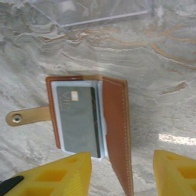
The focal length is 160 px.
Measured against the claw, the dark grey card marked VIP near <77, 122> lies left.
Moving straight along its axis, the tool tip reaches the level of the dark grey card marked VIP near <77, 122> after 0.091 metres.
